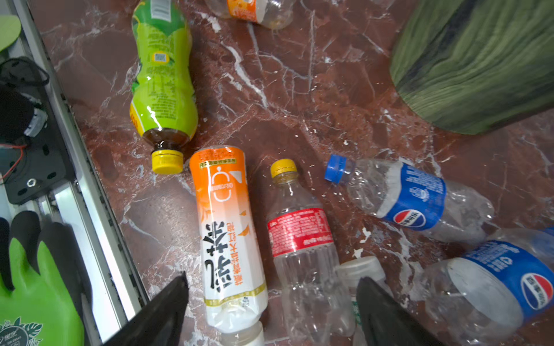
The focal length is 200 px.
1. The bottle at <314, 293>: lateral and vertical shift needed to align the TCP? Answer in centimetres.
right 3.8, down 6.6
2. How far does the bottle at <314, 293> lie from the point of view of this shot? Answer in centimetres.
16.0
